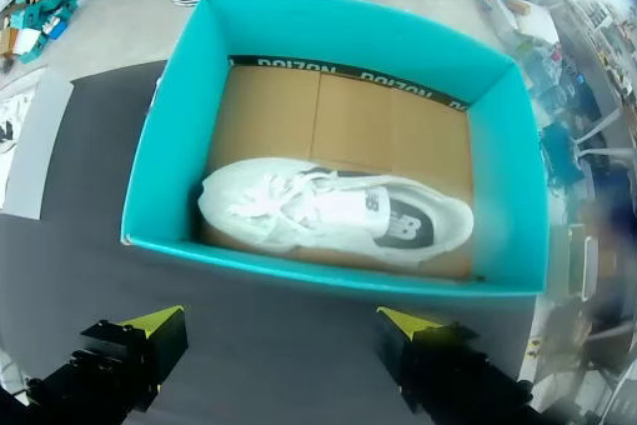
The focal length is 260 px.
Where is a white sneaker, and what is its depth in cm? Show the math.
Position in the image: (280, 204)
Edges: (332, 249), (340, 171)
Apparent span = sqrt((340 - 332)^2 + (249 - 171)^2) = 78 px
True span ≈ 7.3 cm
Distance = focal length * true span / apparent span = 260 * 7.3 / 78 = 24.3 cm
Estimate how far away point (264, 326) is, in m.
0.32
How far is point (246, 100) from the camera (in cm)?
34.9
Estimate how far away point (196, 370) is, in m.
0.31
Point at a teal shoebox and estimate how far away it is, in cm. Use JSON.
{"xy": [237, 25], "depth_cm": 26.8}
